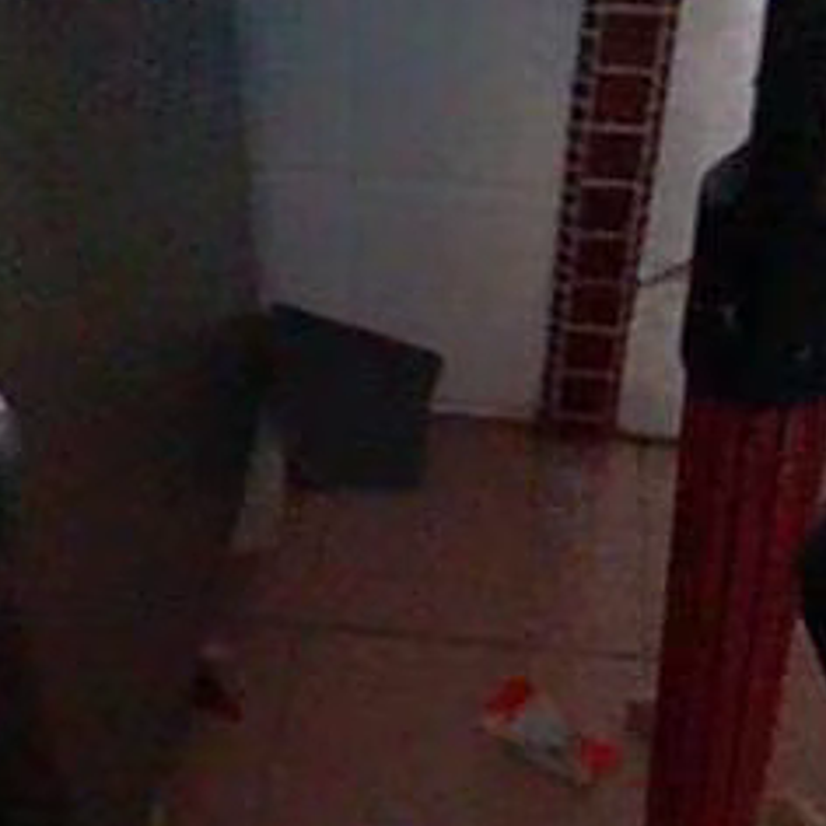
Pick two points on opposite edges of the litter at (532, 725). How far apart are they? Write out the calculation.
Real size ≈ 10.6 cm
Endpoints: (492, 693), (602, 780)
Size in pixels = √((602 − 492)² + (780 − 693)²) = 140 px
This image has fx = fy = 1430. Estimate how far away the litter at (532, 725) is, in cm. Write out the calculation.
Distance = focal length × real size / size in pixels = 1430 × 10.6 / 140 = 108.3 cm
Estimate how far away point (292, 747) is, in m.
1.09
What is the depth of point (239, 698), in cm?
112.7
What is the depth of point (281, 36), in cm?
115.1
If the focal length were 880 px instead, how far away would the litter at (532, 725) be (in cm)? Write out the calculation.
Distance = focal length × real size / size in pixels = 880 × 10.6 / 140 = 66.6 cm
